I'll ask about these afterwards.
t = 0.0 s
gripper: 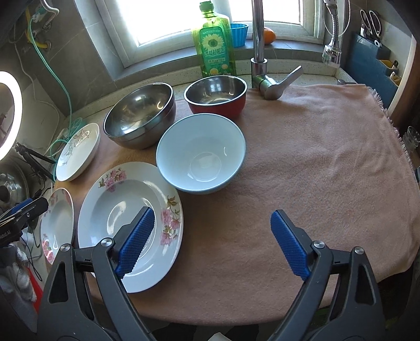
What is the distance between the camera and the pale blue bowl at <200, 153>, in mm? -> 223mm.
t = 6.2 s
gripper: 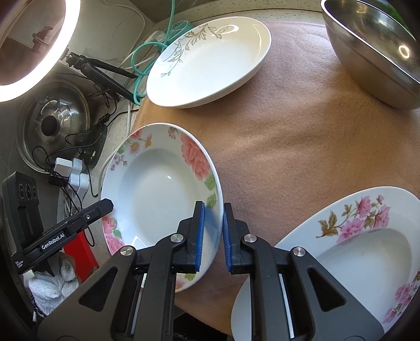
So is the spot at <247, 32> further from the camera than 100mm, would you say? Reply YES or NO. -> YES.
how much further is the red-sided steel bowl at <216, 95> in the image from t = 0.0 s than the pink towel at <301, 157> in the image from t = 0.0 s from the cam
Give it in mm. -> 77mm.
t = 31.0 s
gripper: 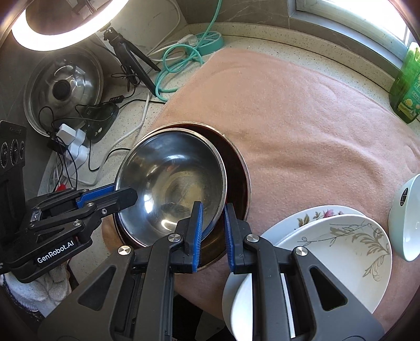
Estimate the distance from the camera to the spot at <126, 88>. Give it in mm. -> 403mm.
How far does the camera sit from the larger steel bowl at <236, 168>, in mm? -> 123mm.
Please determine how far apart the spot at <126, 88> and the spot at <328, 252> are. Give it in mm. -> 570mm.
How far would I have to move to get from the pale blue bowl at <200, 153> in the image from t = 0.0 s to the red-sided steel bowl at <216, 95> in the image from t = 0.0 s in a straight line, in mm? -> 143mm.
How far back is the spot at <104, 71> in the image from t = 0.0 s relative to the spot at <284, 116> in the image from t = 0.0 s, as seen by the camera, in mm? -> 114mm.
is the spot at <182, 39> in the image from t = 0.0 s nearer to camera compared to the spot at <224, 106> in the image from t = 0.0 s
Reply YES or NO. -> NO.
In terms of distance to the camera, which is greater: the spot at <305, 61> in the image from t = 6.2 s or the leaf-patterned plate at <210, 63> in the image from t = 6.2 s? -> The leaf-patterned plate at <210, 63> in the image from t = 6.2 s.
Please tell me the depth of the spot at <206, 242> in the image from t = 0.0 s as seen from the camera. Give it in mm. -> 187mm.
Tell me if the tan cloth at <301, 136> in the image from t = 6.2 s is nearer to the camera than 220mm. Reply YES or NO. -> YES.
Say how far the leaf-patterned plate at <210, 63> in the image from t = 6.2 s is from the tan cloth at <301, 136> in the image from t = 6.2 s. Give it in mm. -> 155mm.
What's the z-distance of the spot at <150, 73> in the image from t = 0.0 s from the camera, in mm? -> 419mm.
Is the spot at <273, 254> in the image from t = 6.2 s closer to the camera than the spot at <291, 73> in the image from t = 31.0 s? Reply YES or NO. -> YES.
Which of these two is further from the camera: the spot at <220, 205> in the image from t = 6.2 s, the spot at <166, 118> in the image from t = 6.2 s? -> The spot at <166, 118> in the image from t = 6.2 s.
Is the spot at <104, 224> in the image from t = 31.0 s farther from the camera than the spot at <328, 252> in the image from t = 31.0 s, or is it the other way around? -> The spot at <104, 224> in the image from t = 31.0 s.
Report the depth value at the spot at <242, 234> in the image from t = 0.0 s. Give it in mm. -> 184mm.
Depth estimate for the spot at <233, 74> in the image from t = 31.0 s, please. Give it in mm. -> 253mm.
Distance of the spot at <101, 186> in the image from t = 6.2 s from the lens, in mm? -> 310mm.
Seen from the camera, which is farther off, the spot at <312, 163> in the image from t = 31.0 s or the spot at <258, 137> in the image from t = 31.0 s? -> The spot at <258, 137> in the image from t = 31.0 s.
